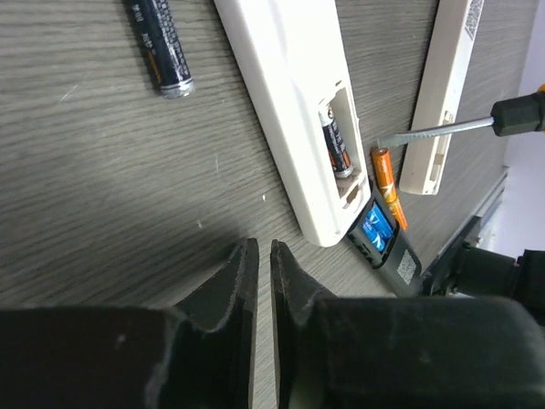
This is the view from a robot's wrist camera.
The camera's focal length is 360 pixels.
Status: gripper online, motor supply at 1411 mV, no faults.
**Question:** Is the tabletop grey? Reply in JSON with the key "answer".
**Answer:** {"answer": "yes"}

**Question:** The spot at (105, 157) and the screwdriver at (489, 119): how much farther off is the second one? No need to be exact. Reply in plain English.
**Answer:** 4 centimetres.

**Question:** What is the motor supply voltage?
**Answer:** The motor supply is at 1411 mV.

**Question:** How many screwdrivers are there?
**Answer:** Just one.

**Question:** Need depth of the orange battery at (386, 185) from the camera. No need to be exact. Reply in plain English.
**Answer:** The depth is 23 centimetres.

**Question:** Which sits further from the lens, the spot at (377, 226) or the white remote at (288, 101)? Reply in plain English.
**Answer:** The farther one is the spot at (377, 226).

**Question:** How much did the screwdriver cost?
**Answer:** I can't tell the screwdriver's price from a photo.

